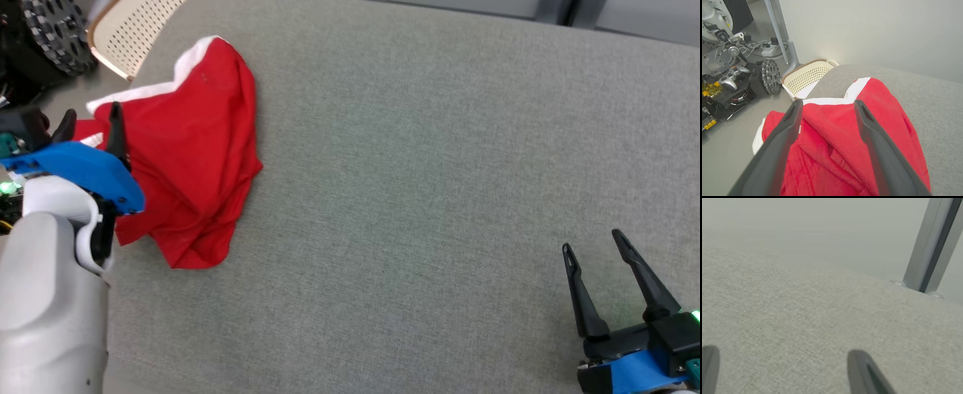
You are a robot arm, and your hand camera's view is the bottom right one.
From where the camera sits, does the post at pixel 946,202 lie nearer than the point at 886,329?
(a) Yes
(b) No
(b)
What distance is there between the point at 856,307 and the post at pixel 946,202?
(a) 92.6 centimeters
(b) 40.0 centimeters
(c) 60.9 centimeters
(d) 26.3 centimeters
(b)
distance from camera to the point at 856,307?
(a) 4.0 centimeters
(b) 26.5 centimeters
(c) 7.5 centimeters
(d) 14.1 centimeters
(b)
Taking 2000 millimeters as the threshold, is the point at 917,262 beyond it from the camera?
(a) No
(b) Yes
(a)
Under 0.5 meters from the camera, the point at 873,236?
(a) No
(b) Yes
(a)
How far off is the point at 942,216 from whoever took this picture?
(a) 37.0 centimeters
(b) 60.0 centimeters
(b)
